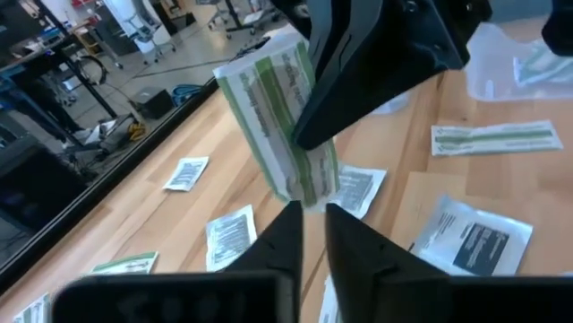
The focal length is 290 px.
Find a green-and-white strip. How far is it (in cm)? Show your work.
Pixel: (282, 120)
Endpoints: (255, 51), (327, 195)
Span in the image = sqrt((327 - 255)^2 + (195 - 51)^2) = 161 px
True span ≈ 7.7 cm
Depth = focal length * true span / span in the image = 290 * 7.7 / 161 = 13.9 cm
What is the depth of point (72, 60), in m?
2.805
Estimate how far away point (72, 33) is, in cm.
272.9
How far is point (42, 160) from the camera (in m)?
2.131
